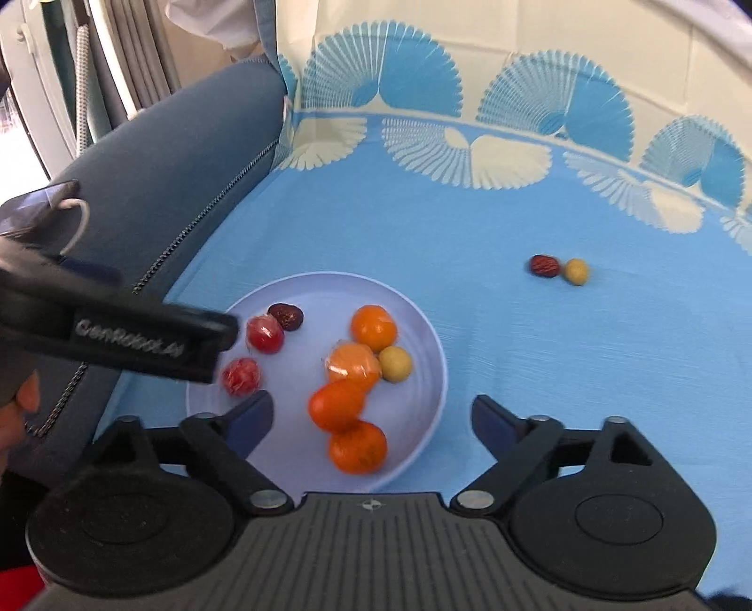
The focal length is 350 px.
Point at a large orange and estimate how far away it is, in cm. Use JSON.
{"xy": [372, 325], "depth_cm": 27.1}
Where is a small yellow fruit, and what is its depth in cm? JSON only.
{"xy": [395, 361], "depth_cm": 25.7}
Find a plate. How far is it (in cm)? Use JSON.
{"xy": [291, 455], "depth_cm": 23.1}
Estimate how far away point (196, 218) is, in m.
0.371
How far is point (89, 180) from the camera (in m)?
0.248
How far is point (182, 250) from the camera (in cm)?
35.2
